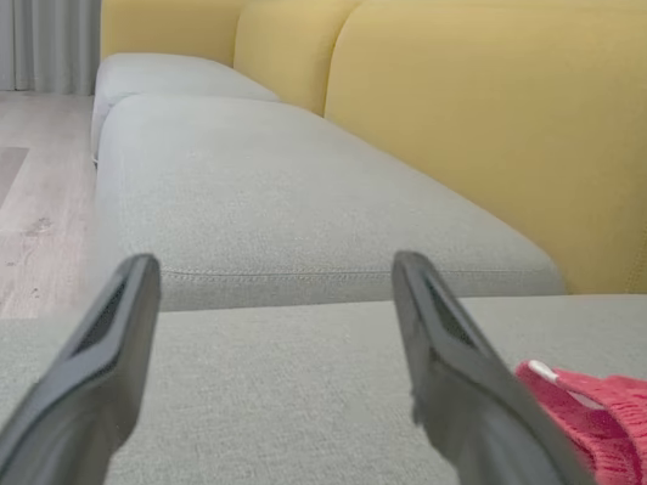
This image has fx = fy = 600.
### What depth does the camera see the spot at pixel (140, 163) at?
roughly 90.2 cm

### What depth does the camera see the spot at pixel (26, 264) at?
roughly 128.3 cm

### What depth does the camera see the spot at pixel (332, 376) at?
roughly 36.7 cm

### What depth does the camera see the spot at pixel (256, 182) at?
roughly 82.6 cm

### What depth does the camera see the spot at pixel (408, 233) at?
roughly 73.3 cm

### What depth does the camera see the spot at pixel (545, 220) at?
roughly 87.1 cm

